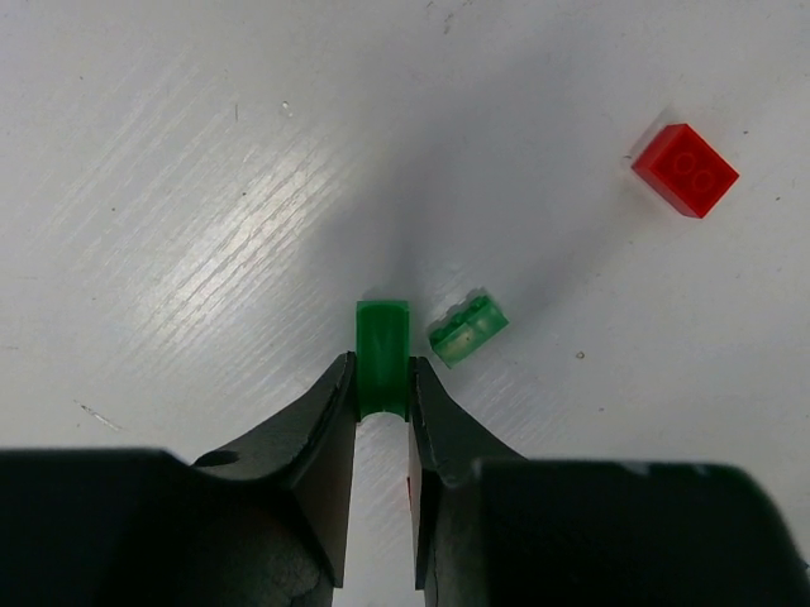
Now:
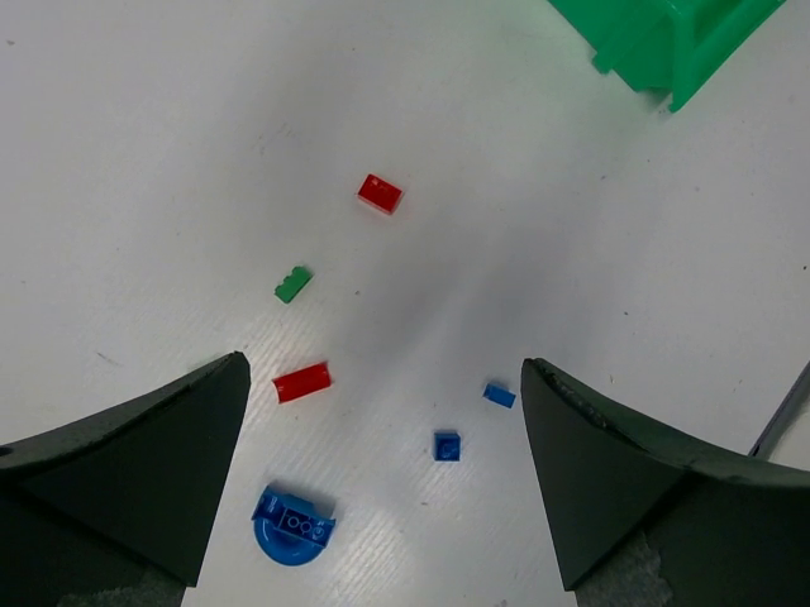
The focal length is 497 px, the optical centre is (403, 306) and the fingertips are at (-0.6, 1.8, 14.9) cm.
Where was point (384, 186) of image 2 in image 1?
[707, 165]
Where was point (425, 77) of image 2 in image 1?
out of view
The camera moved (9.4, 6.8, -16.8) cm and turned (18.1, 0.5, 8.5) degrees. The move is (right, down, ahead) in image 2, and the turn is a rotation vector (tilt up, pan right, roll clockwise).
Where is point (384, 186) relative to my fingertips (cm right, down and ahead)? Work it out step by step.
Same point in image 1: (707, 165)
Lens distortion: small
Corrected for the turn = (707, 165) rotated by (-18.1, -0.5, -8.5) degrees = (675, 285)
Shift in x = 675 - 384 = 291 px
Pixels from centre = 675 - 403 = 272 px
Depth = (focal length · move right - pixels from centre · move ahead) / shift = (497 · 9.4 - 272 · (-16.8)) / 291 = (4671.8 - (-4569.6)) / 291 = 9241.4 / 291 = 31.8 cm
Right of the camera = (x - centre x) · depth / focal length = (384 - 403) · 31.8 / 497 = -1.2 cm
Down from the camera = (y - centre y) · depth / focal length = (186 - 306) · 31.8 / 497 = -7.7 cm
Offset = (right, down, depth) - fingertips = (-1.2, -7.7, 31.8) - (-0.6, 1.8, 14.9) = (-0.6, -9.5, 16.9) cm
If I closed now, would that point be between the fingertips? no
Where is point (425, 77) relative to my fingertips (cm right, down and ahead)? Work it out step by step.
Same point in image 1: out of view, so can't triangulate
Estimated depth ≈ 33.0 cm
Right of the camera = (x - centre x) · depth / focal length = (425 - 403) · 33.0 / 497 = 1.5 cm
Down from the camera = (y - centre y) · depth / focal length = (77 - 306) · 33.0 / 497 = -15.2 cm
Offset = (right, down, depth) - fingertips = (1.5, -15.2, 33.0) - (-0.6, 1.8, 14.9) = (2.1, -17.0, 18.1) cm
If I closed now, would that point be between the fingertips? no
